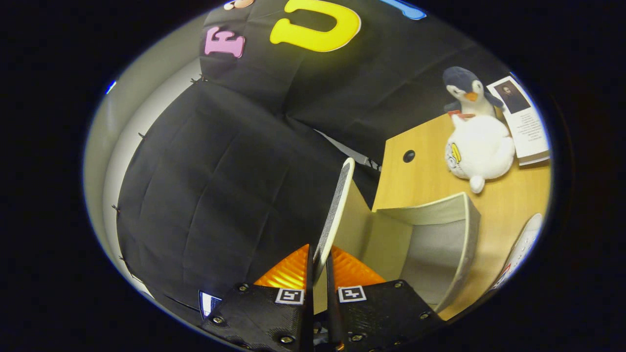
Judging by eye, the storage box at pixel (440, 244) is 11 inches from the camera.
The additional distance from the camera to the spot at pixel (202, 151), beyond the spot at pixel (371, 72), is 13 inches.
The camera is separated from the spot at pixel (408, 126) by 24 inches.
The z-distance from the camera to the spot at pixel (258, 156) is 34 inches.
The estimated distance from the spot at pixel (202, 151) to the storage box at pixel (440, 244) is 46 inches.
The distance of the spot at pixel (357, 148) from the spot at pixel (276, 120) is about 22 inches.
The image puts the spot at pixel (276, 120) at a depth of 36 inches.
